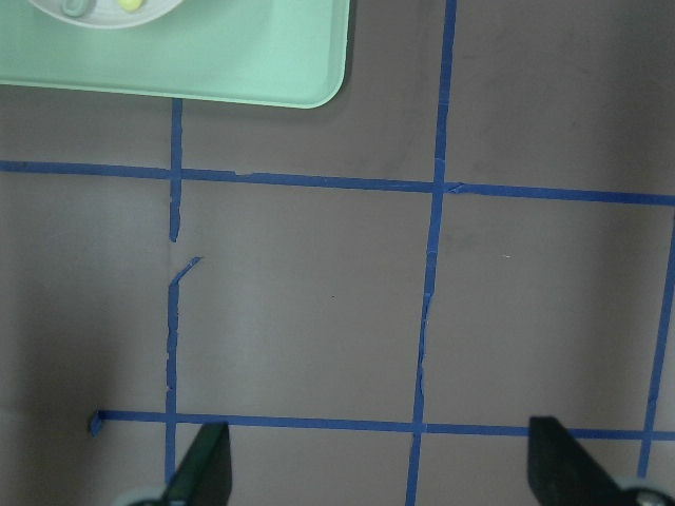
Checking: how far is the surface at (460, 152) from my camera right now in millimetres? No need to be exact. Leave out the unit.

458

Would you say the surface at (374, 296) sits under 1000 millimetres away from the camera?

Yes.

Guess how far the surface at (470, 157) is from the lens. Measure in millimetres. No need to be exact. Leave out the unit.

459

what is distance between the surface at (460, 152) and the surface at (470, 157)
Measure in millimetres. No need to be exact. Leave out the unit.

11

How far does the camera sit from the surface at (315, 277) in millimetres? No need to be exact. Leave out the unit.

470

